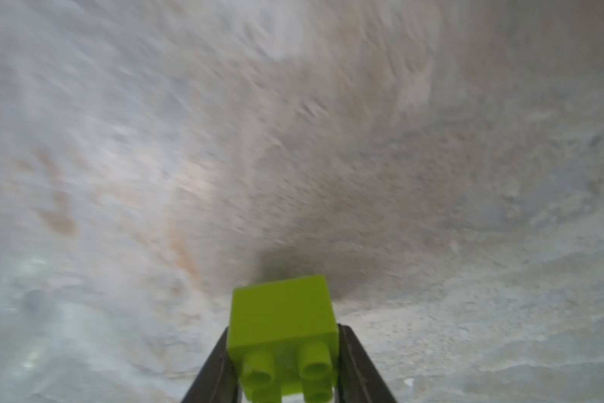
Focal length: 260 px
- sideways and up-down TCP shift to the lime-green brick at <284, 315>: Left by 0.1 cm, then up by 2.1 cm.
